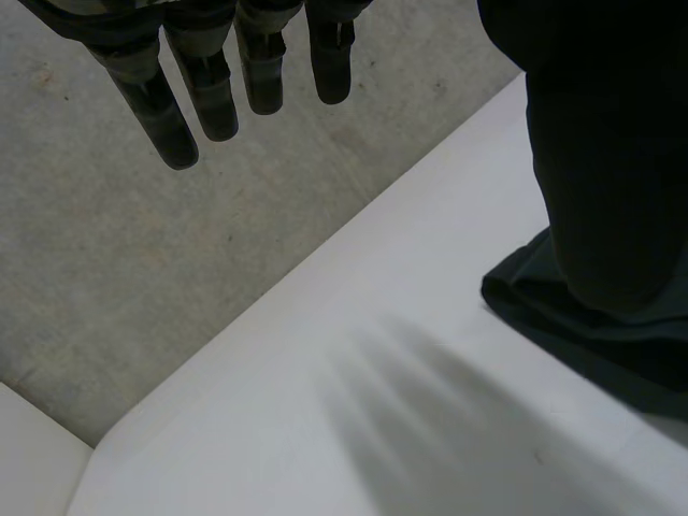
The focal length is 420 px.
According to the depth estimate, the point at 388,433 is 26.6 cm from the camera.
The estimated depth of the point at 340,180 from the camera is 67.8 cm.
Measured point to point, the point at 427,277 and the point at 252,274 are 35.7 cm apart.
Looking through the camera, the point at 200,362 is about 60.1 cm away.
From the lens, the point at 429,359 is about 29.4 cm away.
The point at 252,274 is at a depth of 66.1 cm.
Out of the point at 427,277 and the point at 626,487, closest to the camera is the point at 626,487.
